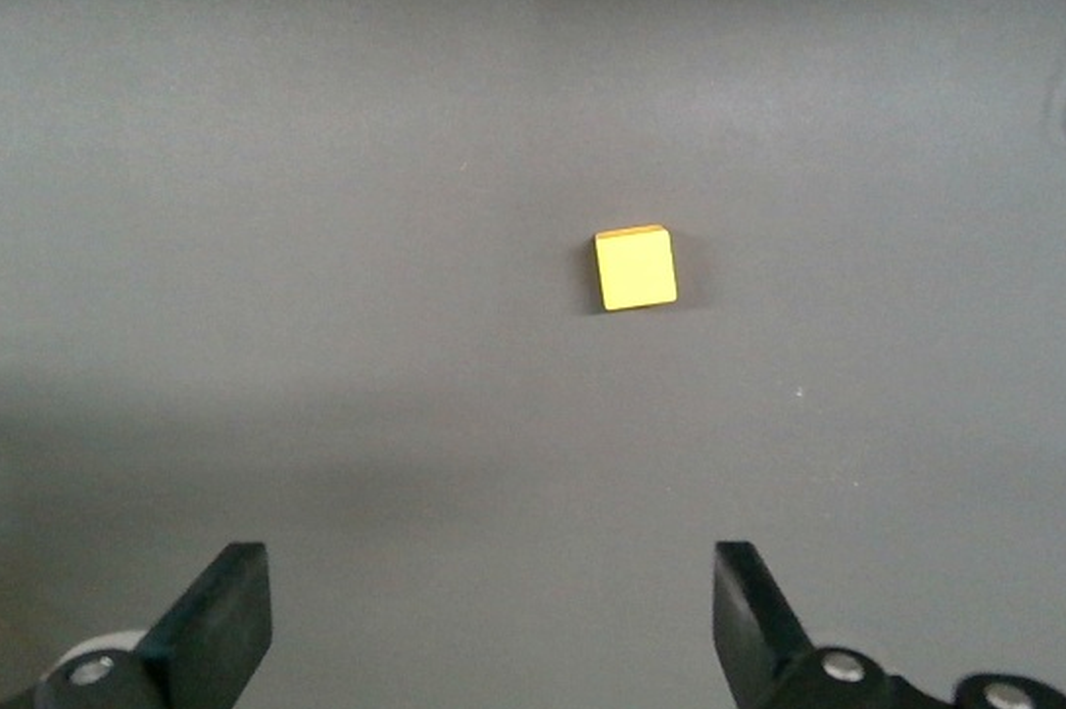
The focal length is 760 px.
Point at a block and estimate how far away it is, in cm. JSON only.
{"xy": [635, 257], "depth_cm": 52.3}
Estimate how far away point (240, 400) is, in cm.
61.1
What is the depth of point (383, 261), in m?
0.585
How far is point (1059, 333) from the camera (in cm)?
56.3
